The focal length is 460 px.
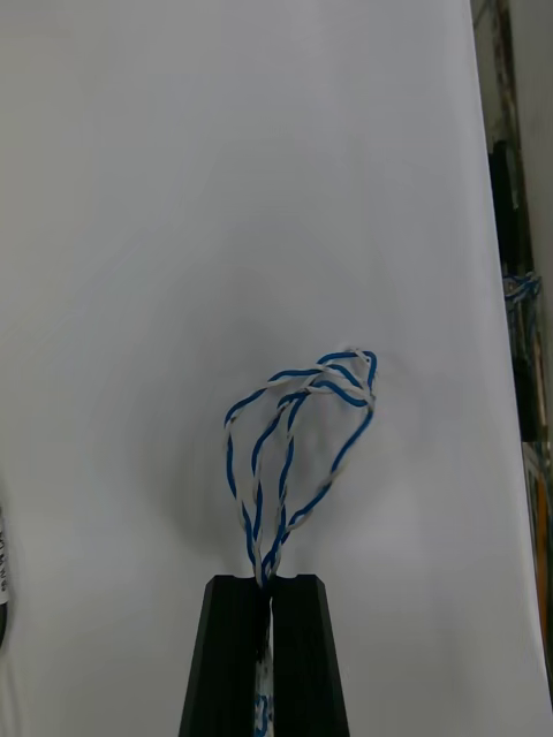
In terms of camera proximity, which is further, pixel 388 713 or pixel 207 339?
pixel 388 713

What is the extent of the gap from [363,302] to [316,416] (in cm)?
2.8

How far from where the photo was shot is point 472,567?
115mm

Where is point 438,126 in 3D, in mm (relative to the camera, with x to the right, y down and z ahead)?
(33, -47, 88)

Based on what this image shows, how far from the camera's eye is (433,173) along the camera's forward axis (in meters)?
0.09

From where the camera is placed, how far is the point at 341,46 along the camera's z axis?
8.4 cm

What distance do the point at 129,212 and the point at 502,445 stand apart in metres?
0.10

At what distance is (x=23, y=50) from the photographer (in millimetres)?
87

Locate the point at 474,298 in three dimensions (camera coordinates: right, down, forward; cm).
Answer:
(4.4, -1.5, 9.6)

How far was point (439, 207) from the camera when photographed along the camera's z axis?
9.2 centimetres

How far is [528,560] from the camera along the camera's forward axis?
11.4 centimetres

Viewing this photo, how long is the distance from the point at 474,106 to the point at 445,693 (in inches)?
5.85

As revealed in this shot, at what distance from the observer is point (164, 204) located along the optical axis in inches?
3.70

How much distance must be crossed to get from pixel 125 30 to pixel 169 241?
3.9 centimetres

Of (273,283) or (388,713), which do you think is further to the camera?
(388,713)

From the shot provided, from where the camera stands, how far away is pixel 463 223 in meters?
0.09

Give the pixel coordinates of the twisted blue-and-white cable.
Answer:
(343, 372)

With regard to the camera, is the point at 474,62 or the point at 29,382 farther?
the point at 29,382
